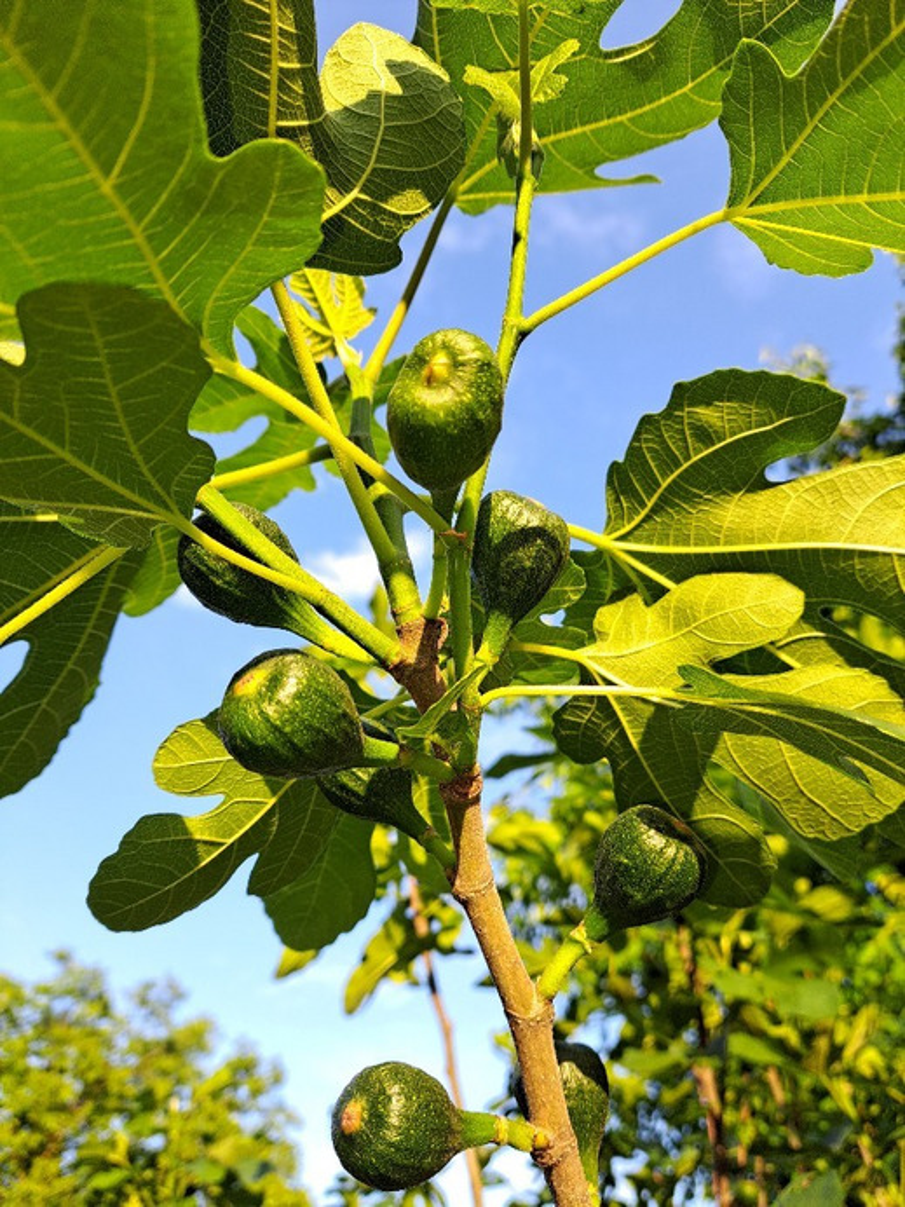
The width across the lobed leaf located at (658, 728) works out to four inches.
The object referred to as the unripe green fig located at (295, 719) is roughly two inches long.
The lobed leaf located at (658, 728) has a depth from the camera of twenty-three inches.
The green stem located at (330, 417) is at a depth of twenty inches.
